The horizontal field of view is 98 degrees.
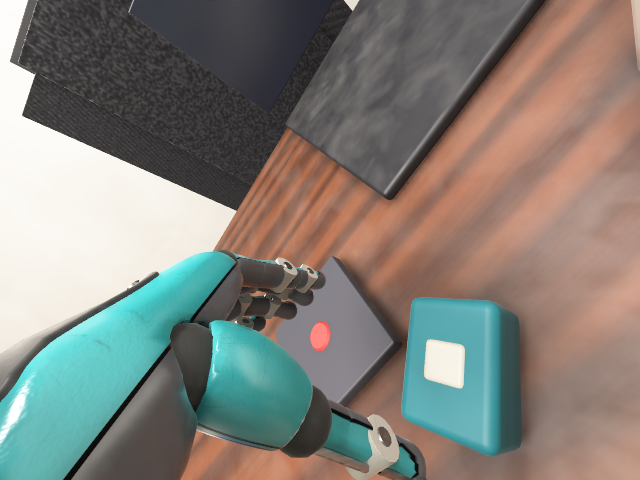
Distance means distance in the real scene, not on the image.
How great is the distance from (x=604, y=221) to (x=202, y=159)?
2.559ft

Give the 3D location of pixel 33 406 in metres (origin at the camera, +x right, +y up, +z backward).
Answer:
(-0.036, -0.021, -0.035)

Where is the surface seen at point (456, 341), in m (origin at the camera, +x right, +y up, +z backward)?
(0.071, -0.053, -0.146)

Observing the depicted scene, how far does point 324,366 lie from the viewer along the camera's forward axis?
23.5 cm

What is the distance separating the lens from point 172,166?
2.372 feet

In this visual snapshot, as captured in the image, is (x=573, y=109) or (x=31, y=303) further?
(x=31, y=303)

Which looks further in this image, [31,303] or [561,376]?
[31,303]

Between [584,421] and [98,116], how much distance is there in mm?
861

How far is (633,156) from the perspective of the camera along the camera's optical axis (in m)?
0.149

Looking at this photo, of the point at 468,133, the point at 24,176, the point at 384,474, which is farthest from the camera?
the point at 24,176

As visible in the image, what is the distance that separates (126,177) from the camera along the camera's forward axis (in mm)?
1264

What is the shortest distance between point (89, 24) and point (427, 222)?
71.9 centimetres

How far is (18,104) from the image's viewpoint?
3.333 feet

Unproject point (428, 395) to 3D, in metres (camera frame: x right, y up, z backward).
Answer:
(0.057, -0.082, -0.147)

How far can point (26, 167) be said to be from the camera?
1.116 metres

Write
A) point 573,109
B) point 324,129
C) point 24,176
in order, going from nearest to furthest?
point 573,109 < point 324,129 < point 24,176

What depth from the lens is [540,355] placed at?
5.89 inches

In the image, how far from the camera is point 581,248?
152 mm

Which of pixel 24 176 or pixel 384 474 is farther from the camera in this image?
pixel 24 176

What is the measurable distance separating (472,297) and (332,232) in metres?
0.169

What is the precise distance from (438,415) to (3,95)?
157.8 centimetres

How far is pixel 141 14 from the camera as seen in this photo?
1.214ft

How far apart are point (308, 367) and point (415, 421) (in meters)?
0.118
